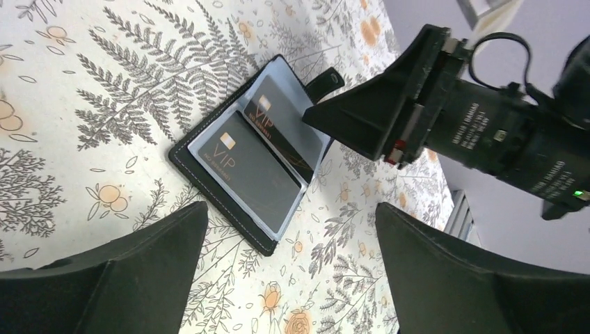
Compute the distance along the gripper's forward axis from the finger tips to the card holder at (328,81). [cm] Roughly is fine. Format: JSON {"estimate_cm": 17}
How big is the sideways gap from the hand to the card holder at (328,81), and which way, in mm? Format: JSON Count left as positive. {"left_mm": -33}
